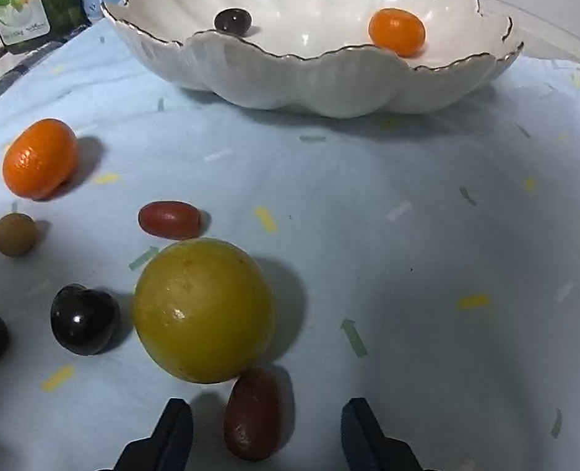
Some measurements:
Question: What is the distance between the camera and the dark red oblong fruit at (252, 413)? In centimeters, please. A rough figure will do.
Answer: 11

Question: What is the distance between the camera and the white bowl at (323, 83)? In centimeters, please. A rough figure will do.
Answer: 16

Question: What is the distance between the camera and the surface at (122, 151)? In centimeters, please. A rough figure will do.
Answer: 20

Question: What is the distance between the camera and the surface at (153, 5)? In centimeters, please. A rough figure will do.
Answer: 25

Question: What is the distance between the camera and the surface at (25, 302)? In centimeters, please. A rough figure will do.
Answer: 14

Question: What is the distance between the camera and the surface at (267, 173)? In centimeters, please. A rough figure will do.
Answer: 19

